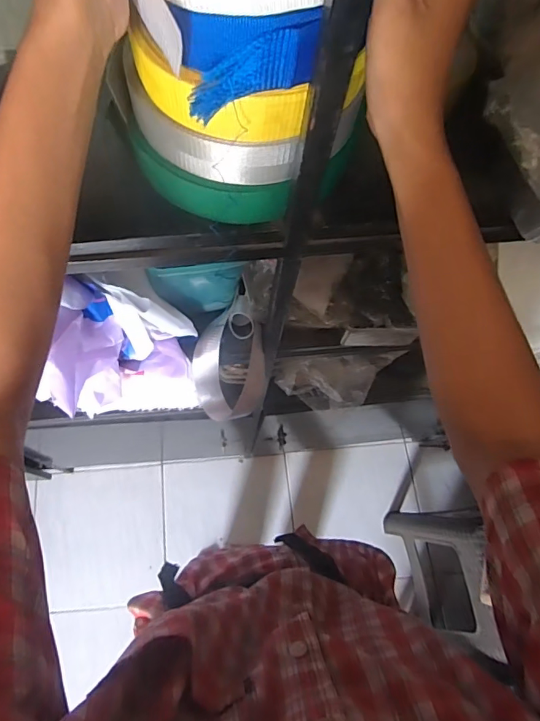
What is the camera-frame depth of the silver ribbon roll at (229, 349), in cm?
65.8
